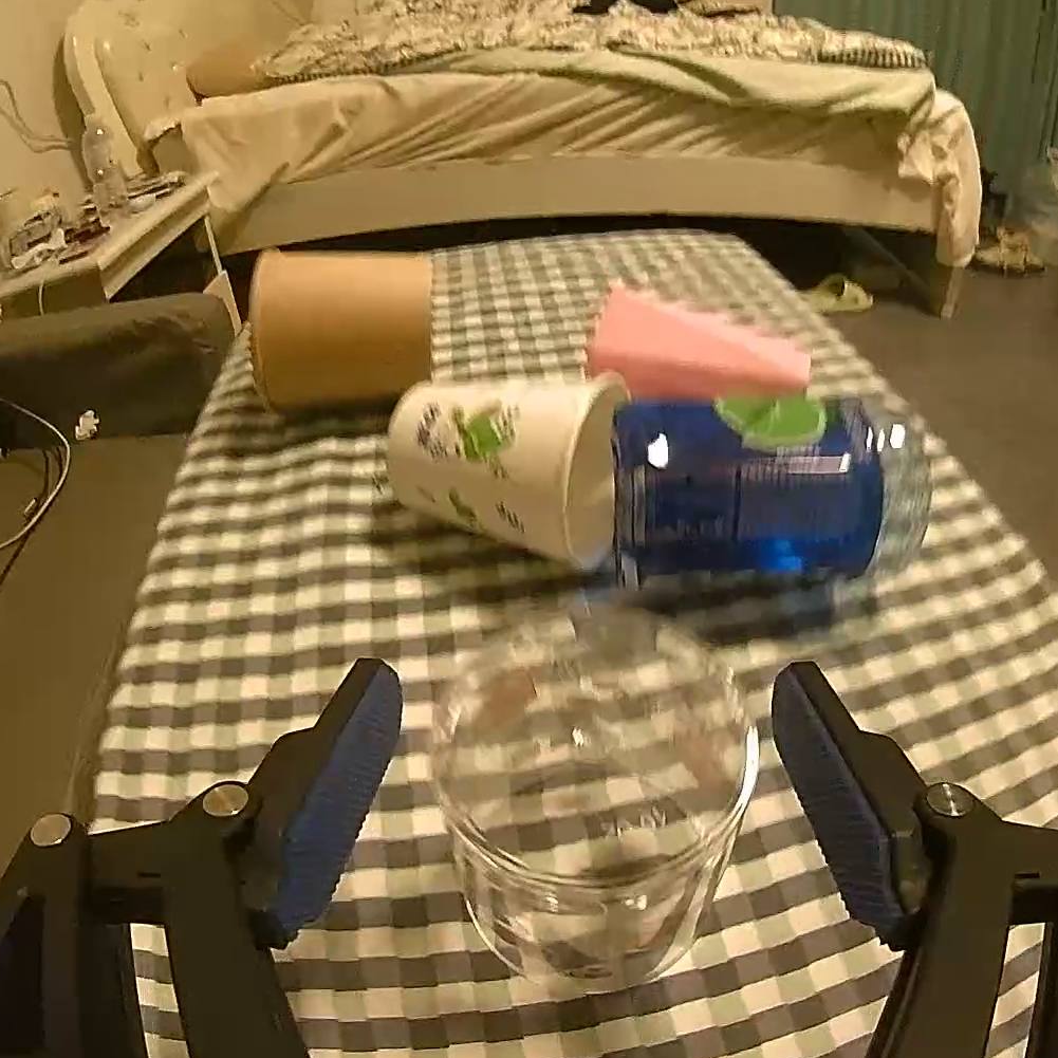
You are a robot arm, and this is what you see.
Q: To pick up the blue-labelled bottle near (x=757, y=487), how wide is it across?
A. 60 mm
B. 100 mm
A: A.
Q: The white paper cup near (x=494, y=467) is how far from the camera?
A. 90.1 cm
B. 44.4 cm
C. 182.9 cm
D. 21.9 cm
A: D.
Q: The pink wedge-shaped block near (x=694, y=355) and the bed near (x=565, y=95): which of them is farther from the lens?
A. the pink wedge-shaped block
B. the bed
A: B.
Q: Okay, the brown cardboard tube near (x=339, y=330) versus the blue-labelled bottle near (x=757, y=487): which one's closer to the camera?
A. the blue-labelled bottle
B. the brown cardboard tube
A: A.
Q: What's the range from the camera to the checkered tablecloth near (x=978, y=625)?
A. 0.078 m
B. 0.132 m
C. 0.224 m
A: C.
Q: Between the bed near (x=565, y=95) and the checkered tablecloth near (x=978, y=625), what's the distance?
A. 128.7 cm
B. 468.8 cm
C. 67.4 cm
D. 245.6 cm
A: A.
